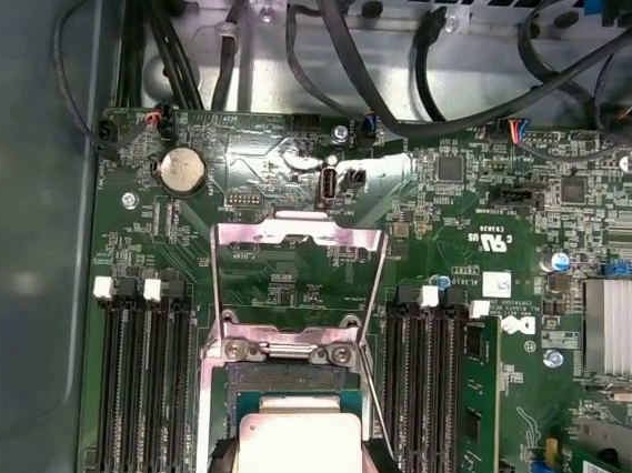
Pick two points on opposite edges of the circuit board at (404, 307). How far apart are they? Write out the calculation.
Physical span ≈ 22.4 cm
Opposite edges: (89, 306), (584, 308)
Apparent span = √((584 - 89)² + (308 - 306)²) = 495 px
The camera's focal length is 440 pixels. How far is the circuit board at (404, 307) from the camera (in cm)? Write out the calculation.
Distance = focal length × physical span / apparent span = 440 × 22.4 / 495 = 19.9 cm
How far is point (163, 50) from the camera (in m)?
0.216
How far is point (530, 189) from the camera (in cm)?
20.0
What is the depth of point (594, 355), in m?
0.194
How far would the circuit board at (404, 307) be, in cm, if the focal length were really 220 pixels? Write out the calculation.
Distance = focal length × physical span / apparent span = 220 × 22.4 / 495 = 10.0 cm
